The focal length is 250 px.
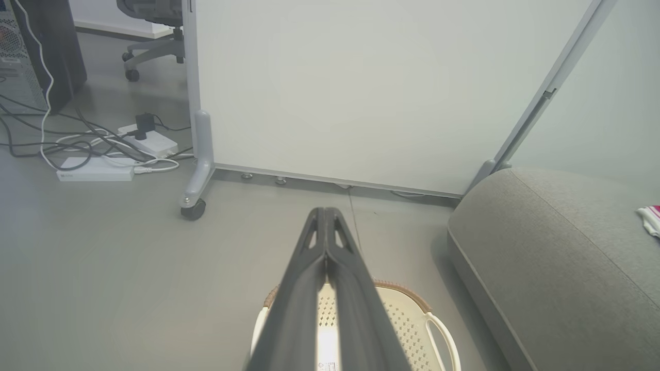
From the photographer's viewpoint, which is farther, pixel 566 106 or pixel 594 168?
pixel 594 168

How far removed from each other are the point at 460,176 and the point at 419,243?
0.308 metres

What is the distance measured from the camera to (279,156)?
76.1cm

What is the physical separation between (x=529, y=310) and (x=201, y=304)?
2.005 ft

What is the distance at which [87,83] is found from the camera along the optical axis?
115.1 centimetres

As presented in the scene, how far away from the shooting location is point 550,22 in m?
0.597

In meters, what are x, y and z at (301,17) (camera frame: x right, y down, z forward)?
(-0.060, -0.354, 0.543)

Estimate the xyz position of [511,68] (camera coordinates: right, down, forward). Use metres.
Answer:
(0.496, -0.302, 0.664)

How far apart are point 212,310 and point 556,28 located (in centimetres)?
104.1

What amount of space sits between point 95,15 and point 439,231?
2615mm

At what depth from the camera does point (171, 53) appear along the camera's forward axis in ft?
4.467

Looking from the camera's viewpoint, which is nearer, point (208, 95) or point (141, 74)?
point (208, 95)

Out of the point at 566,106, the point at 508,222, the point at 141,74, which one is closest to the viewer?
the point at 508,222

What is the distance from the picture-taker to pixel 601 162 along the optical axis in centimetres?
91.3

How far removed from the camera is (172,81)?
138.8cm

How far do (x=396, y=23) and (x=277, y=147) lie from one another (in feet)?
1.436

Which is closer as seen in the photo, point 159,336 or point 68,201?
point 159,336

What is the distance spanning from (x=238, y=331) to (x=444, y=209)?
0.776 meters

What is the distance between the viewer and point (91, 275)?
0.482 meters

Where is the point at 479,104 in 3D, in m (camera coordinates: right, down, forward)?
(0.437, -0.218, 0.721)

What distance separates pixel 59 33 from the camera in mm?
906

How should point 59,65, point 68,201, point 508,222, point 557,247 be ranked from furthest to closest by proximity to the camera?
point 59,65, point 68,201, point 508,222, point 557,247

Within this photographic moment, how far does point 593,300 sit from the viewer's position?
0.346 m
